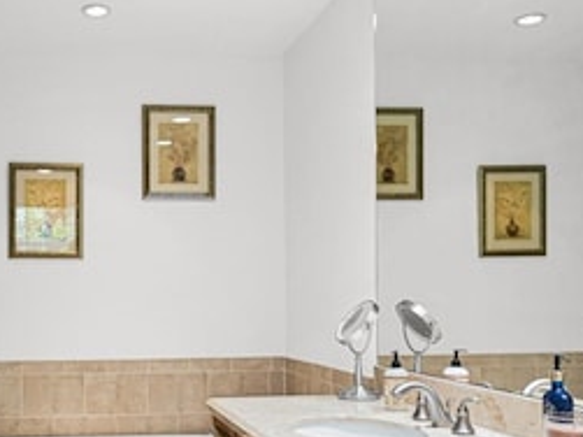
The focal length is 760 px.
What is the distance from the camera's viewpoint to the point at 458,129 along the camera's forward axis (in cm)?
232

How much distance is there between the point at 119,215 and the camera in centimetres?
359

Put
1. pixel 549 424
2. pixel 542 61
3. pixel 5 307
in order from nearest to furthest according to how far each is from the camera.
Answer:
1. pixel 549 424
2. pixel 542 61
3. pixel 5 307

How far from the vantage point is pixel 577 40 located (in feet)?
6.25

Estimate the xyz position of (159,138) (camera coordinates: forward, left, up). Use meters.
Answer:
(3.68, 0.65, 0.39)

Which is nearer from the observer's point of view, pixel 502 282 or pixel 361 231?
pixel 502 282

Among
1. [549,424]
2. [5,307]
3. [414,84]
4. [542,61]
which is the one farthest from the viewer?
[5,307]

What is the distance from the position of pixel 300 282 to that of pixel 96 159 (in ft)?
3.70

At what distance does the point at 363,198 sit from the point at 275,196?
99cm

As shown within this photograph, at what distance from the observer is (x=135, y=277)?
3.58 m

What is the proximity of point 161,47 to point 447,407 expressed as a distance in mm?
2171

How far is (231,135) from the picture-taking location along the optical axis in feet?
12.5

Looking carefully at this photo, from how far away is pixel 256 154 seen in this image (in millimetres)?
3841

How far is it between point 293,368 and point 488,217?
166 centimetres

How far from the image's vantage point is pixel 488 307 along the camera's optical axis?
2.19 metres

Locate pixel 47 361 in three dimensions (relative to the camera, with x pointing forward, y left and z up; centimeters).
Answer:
(339, 114, -67)

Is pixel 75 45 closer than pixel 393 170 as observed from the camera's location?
No

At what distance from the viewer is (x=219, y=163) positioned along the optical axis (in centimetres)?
378

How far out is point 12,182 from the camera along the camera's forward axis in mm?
3439

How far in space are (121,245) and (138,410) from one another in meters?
0.80

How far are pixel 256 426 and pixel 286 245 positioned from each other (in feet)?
5.79

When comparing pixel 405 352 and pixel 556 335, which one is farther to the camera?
pixel 405 352

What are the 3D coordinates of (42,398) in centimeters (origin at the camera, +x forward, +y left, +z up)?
(335, 116, -84)
